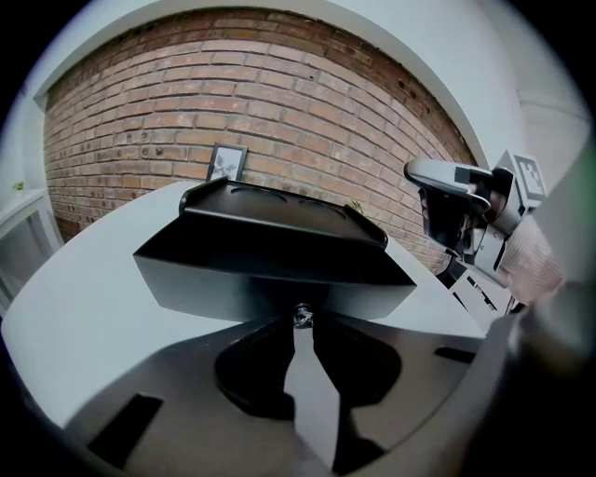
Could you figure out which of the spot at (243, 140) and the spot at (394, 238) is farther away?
spot at (394, 238)
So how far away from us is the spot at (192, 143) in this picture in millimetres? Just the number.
347
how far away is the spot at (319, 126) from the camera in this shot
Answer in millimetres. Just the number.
395
